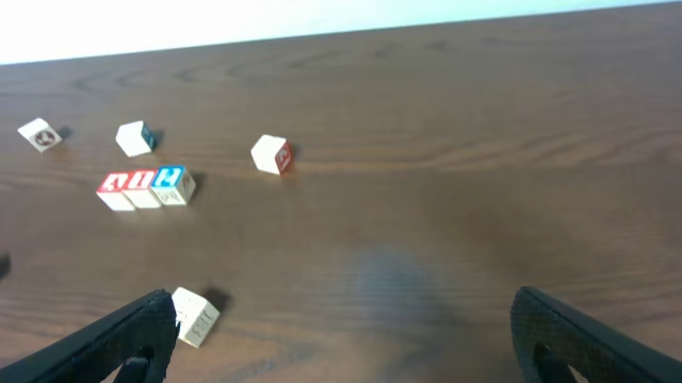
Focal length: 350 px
Left or right of the gripper: the red-and-white block at pixel (x=110, y=190)? Answer in JSON.
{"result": "left"}
Left or right of the gripper: the cube at pixel (x=197, y=314)? Answer in JSON.
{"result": "left"}
How much does the wrist need to advance for the fingertips to be even with the red-and-white block at pixel (x=110, y=190) in cm? Answer in JSON.
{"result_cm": 25.6}
How far in the gripper's pointing direction does the cube at pixel (x=197, y=314) lie beyond the fingertips in cm? Answer in JSON.
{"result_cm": 12.6}
